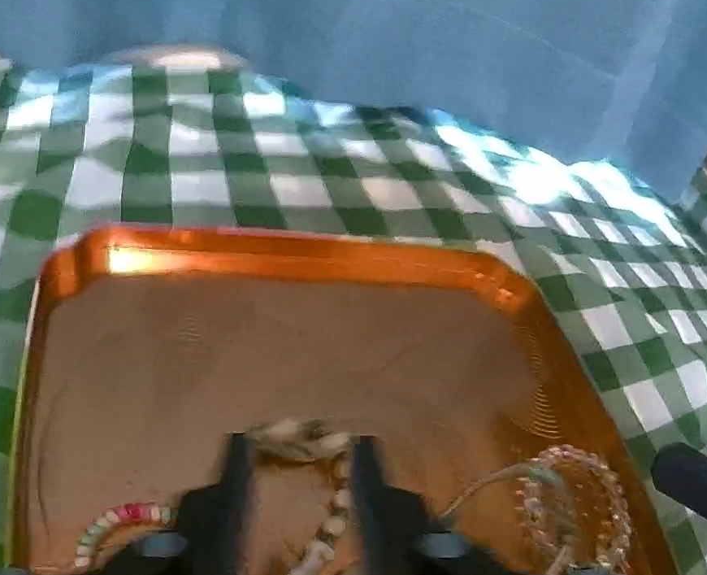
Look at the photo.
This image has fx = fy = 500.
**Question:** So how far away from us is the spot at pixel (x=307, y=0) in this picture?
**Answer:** Approx. 309mm.

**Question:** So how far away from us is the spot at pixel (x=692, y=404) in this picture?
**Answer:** Approx. 269mm.

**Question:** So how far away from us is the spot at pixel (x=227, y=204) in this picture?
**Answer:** Approx. 265mm.

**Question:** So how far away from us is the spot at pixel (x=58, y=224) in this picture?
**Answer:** Approx. 209mm.

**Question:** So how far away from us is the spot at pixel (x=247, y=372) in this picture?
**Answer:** Approx. 198mm.

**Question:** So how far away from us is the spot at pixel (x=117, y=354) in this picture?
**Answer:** Approx. 183mm.

